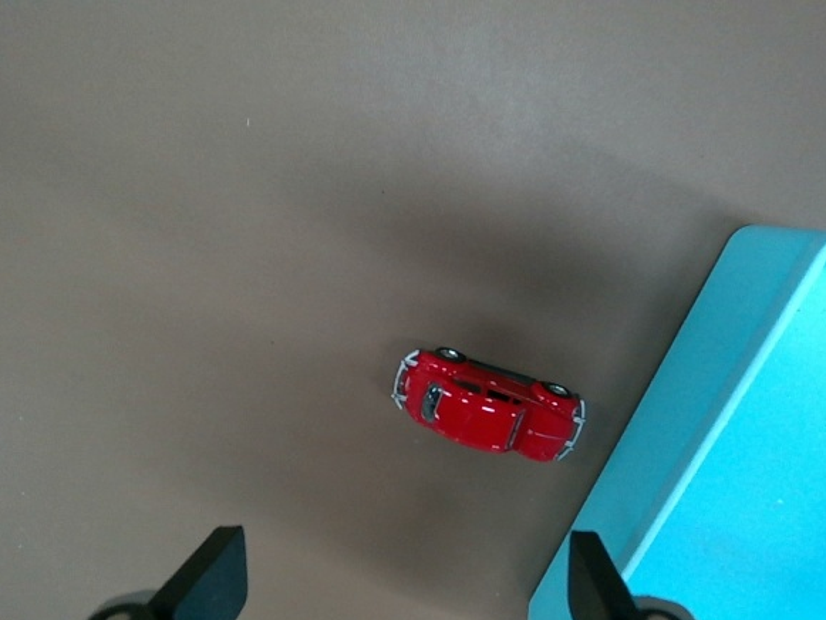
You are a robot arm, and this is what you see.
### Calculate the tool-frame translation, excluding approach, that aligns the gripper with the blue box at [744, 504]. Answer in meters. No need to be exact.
The gripper should go 0.20 meters to the right and 0.07 meters down.

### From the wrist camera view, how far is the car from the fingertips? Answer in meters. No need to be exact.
About 0.15 meters straight-line.

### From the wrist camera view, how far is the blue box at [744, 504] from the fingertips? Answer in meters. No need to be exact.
About 0.28 meters straight-line.

